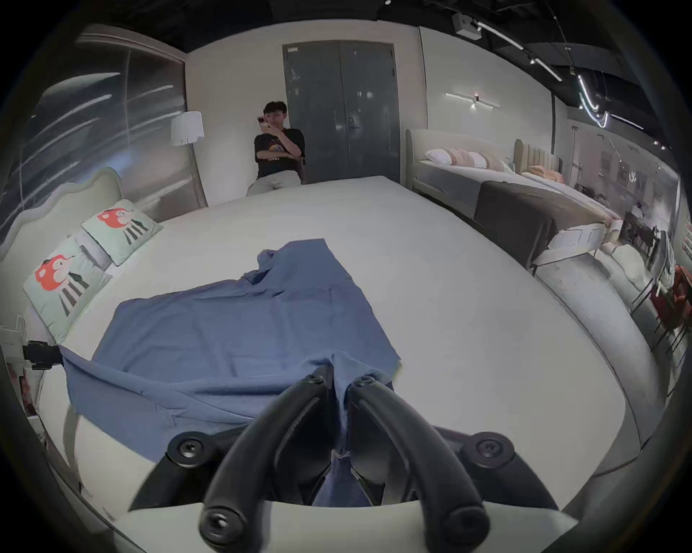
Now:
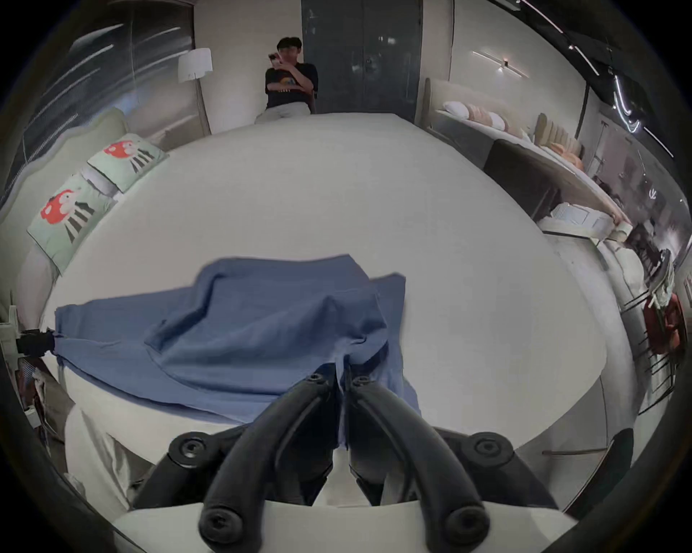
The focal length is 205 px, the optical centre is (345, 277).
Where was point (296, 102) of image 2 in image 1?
[286, 170]
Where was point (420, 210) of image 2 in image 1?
[436, 325]
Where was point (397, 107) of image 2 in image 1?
[382, 164]
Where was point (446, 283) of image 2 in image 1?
[471, 419]
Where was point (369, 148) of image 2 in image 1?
[368, 233]
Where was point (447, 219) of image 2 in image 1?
[465, 330]
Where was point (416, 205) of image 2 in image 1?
[431, 317]
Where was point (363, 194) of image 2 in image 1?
[372, 312]
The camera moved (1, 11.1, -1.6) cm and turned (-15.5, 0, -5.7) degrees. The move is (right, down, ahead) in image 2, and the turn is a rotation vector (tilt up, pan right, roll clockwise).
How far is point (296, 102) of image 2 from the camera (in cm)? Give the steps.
Match in image 1: (286, 170)
Lens distortion: too large to triangulate
Depth ~ 113.4 cm
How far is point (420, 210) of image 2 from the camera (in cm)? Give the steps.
Match in image 1: (436, 325)
Lens distortion: too large to triangulate
Depth ~ 29.8 cm
